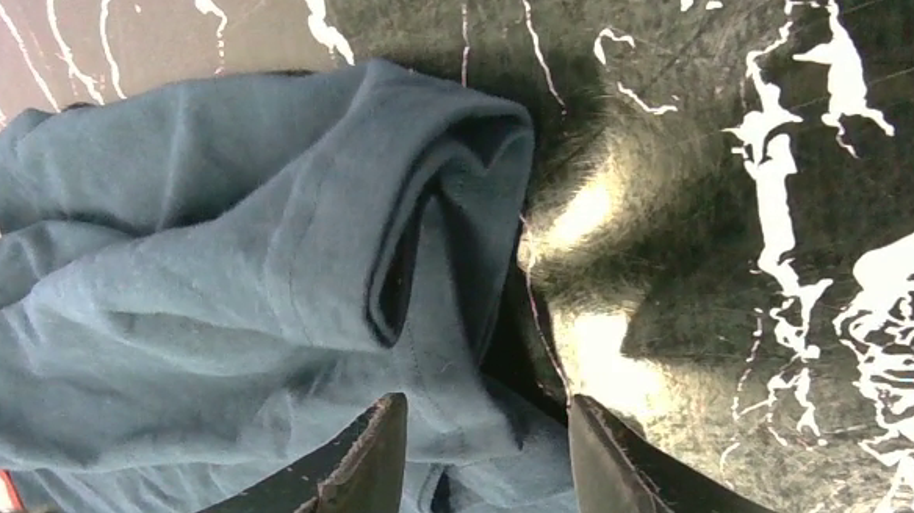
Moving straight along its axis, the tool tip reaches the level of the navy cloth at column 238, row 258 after 0.026 m.
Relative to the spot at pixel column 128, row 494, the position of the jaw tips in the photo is higher.
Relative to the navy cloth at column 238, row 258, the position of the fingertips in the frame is lower.
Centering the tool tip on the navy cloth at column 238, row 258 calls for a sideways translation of 0.059 m left.
